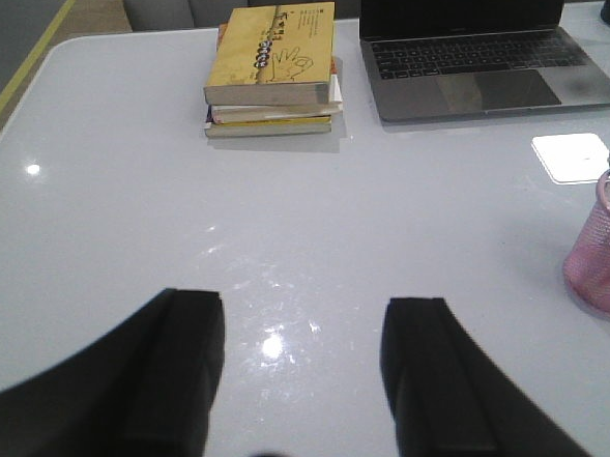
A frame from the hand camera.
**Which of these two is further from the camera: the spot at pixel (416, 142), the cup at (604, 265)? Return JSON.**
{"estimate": "spot at pixel (416, 142)"}

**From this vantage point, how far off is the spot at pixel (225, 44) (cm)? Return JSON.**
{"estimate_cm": 64.9}

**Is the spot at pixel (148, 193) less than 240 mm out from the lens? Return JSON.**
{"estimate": false}

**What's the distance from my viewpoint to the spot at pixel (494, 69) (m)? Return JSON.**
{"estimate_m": 0.675}

